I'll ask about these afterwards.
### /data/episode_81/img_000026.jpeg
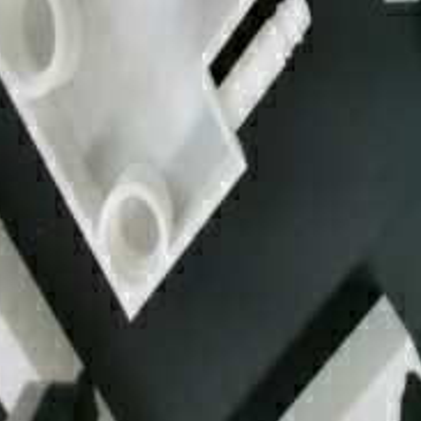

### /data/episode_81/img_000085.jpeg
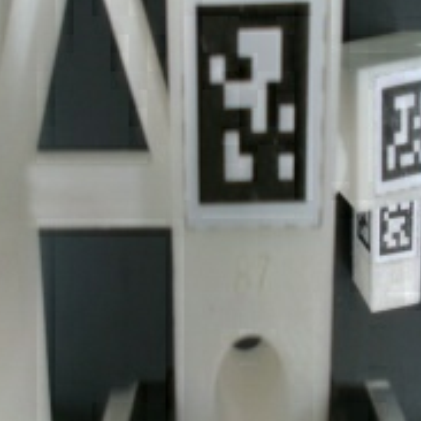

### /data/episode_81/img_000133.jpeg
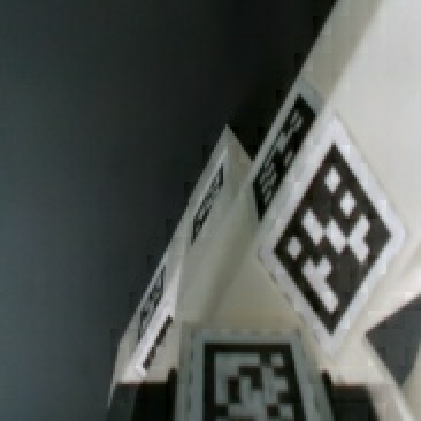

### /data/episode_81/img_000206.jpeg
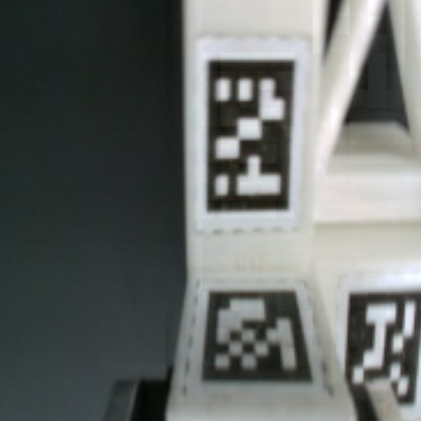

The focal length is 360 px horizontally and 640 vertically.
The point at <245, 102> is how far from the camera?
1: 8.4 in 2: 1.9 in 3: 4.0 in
3: 4.0 in
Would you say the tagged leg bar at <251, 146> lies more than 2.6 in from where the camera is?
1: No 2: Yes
2: Yes
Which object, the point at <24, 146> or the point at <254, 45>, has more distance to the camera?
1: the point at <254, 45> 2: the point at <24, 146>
2: the point at <24, 146>
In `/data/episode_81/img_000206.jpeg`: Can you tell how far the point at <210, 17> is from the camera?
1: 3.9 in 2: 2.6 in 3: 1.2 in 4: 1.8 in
1: 3.9 in
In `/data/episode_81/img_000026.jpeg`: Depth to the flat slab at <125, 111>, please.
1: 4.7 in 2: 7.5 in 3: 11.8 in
2: 7.5 in
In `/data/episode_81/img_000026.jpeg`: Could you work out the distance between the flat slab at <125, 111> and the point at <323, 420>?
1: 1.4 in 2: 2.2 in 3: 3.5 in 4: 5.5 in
4: 5.5 in
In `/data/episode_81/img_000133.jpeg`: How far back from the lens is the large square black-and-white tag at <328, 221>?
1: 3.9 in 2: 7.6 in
1: 3.9 in
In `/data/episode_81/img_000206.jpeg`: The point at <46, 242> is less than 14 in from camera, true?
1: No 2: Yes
2: Yes
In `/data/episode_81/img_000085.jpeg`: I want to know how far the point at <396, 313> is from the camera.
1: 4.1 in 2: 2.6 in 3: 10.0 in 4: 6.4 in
3: 10.0 in
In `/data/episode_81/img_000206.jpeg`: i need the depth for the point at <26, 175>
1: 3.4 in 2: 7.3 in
2: 7.3 in
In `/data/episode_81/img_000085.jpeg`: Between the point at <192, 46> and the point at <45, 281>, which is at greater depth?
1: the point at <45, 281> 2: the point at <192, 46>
1: the point at <45, 281>
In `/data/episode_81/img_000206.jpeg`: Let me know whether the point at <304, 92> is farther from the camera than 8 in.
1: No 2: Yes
1: No
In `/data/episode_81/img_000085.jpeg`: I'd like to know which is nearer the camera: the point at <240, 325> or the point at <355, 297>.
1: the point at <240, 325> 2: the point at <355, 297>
1: the point at <240, 325>
